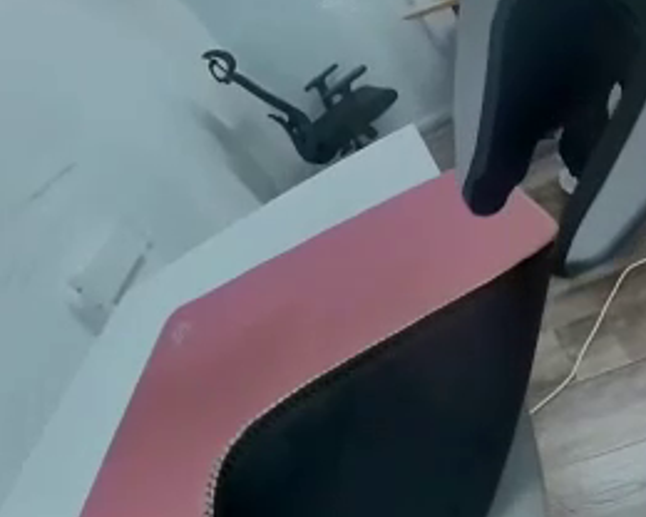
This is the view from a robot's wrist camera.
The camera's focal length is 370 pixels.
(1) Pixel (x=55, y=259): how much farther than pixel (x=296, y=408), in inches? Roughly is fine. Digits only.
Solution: 26
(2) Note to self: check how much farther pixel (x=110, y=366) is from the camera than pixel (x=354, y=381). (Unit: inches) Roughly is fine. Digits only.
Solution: 13
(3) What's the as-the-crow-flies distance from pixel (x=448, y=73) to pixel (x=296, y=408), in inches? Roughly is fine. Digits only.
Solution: 102
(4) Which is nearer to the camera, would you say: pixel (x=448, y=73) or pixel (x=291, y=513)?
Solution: pixel (x=291, y=513)
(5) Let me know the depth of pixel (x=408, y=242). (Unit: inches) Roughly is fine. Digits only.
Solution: 13
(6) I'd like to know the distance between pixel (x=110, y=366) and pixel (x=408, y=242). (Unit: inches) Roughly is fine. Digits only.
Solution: 17
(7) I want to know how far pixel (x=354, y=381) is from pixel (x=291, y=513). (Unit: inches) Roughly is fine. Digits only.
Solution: 2
